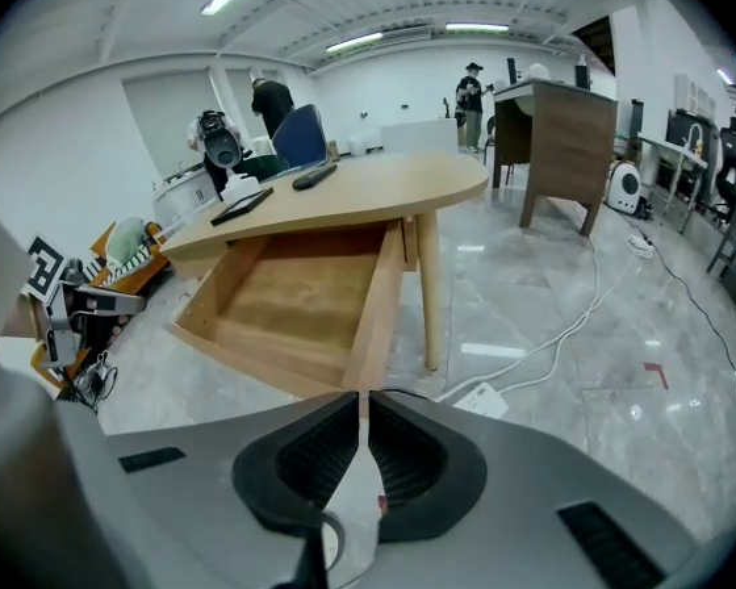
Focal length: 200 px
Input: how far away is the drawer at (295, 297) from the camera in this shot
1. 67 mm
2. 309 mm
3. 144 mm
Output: 2. 309 mm
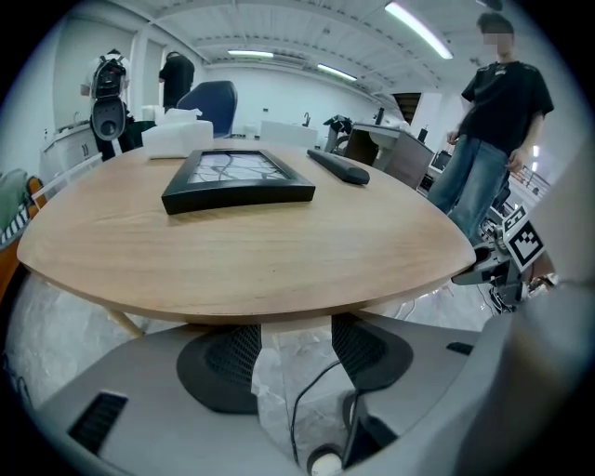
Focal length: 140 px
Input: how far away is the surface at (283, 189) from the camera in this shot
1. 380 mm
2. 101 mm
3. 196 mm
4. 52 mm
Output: 2. 101 mm
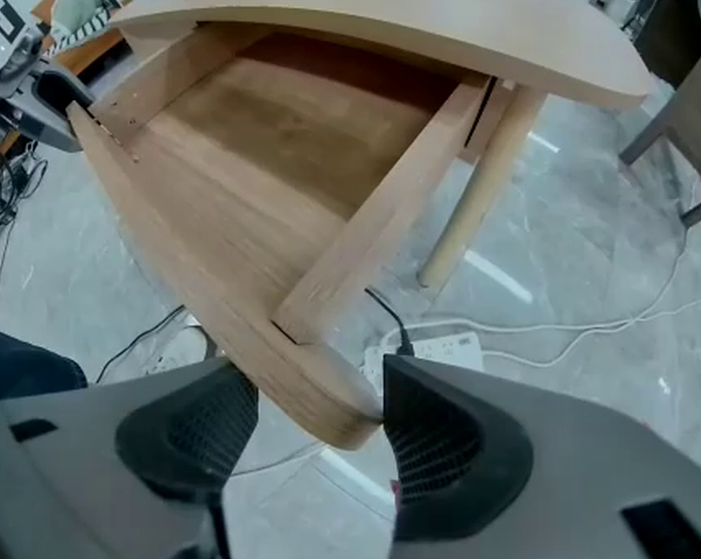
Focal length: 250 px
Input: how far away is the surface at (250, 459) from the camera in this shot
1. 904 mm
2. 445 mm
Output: 2. 445 mm
